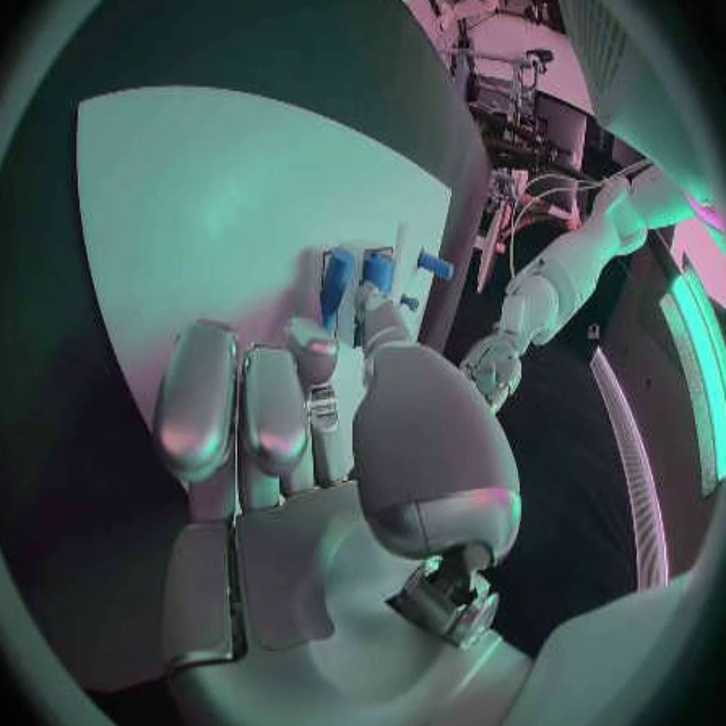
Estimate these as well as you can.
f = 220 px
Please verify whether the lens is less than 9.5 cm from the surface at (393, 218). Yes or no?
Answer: No.
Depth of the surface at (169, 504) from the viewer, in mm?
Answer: 98 mm, roughly.
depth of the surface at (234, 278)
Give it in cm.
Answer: 10 cm or so.
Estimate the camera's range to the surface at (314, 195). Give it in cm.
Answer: Close to 11 cm.
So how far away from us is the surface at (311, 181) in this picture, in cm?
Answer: I'd say 11 cm.
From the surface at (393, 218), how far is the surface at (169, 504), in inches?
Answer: Roughly 10 in.
